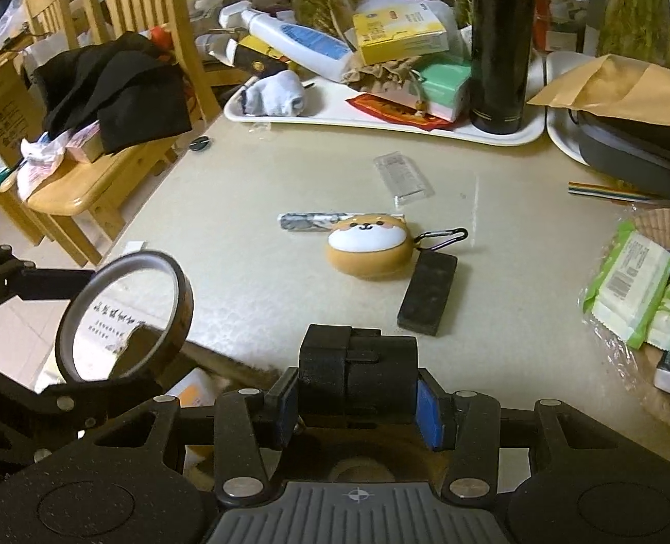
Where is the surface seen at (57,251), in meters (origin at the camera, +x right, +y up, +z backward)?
(-1.075, 0.088, -1.211)

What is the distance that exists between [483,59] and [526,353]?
29.2 cm

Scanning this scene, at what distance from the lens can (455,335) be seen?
11.07 inches

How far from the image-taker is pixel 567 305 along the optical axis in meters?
0.271

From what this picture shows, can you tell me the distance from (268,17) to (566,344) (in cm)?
56.4

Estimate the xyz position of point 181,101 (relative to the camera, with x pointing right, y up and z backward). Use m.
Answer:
(-0.307, 0.337, -0.669)

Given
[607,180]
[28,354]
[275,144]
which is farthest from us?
[28,354]

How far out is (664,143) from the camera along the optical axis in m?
0.239

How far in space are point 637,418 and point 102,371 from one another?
0.472 metres

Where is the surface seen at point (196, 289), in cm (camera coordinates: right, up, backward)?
(-13.4, -1.6, -35.9)

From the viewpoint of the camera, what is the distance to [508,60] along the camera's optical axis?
12.54 inches

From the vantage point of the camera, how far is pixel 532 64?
45.7 centimetres

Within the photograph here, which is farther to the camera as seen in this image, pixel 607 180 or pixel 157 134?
pixel 157 134

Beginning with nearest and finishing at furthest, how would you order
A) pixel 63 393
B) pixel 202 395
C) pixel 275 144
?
pixel 63 393
pixel 202 395
pixel 275 144

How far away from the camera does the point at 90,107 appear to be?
2.030 feet

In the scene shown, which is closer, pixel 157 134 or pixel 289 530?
pixel 289 530

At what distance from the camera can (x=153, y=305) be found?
360mm

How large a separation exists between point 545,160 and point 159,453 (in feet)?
1.394

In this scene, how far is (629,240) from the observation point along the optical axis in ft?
0.816

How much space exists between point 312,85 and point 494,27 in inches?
11.49

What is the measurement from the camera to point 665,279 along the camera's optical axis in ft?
0.715

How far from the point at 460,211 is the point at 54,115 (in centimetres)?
80.0

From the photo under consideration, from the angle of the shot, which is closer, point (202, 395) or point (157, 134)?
point (202, 395)
